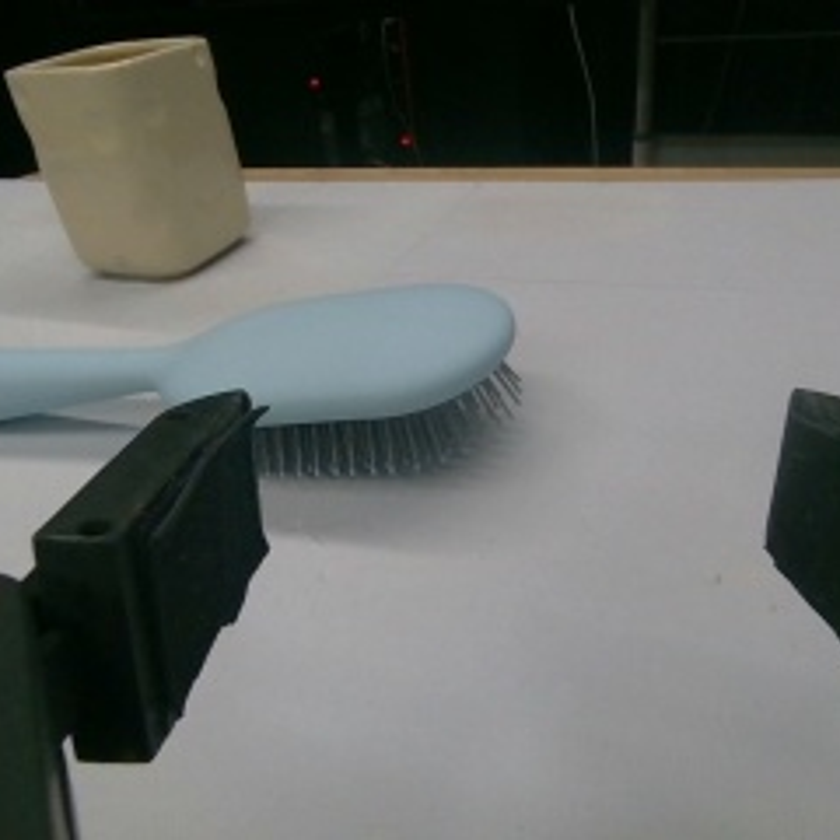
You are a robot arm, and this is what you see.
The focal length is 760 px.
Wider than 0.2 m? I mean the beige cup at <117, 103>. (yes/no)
No
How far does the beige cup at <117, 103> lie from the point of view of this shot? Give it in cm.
About 35.1 cm
